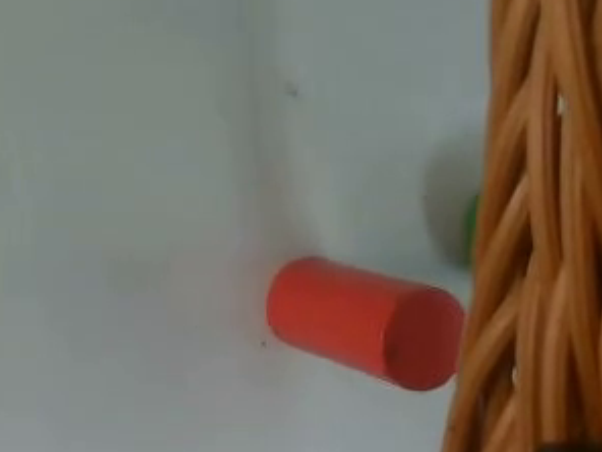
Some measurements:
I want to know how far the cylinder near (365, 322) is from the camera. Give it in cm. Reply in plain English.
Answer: The cylinder near (365, 322) has a depth from the camera of 35.3 cm.
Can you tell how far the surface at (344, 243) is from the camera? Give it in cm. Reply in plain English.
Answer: Along the camera's viewing axis, the surface at (344, 243) is 40.9 cm out.
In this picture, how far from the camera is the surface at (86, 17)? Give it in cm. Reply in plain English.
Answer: The estimated depth of the surface at (86, 17) from the camera is 35.4 cm.
